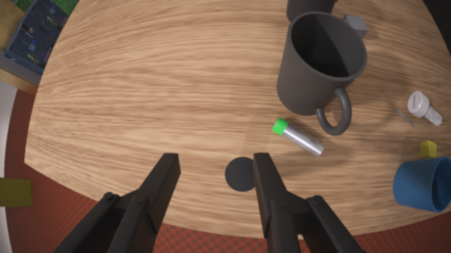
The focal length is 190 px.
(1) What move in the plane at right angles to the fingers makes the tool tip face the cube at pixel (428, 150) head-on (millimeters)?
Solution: right: 309; down: 31
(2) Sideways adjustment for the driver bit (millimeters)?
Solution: right: 280
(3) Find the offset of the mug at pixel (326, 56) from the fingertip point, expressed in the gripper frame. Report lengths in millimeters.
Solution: right: 126; up: 70; forward: 119
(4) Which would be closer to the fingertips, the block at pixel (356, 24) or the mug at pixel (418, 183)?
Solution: mug
